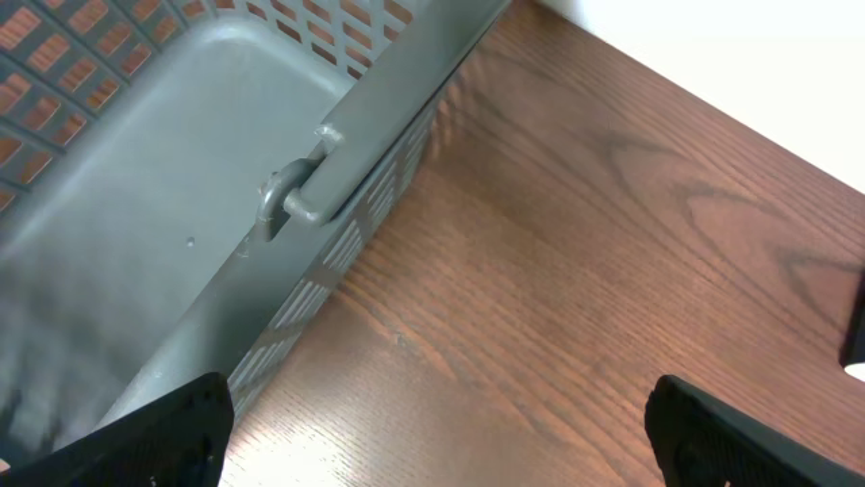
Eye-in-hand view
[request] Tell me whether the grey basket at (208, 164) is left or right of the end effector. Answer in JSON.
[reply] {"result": "left"}
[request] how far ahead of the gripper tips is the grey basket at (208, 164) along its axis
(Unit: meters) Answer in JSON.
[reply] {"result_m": 0.297}
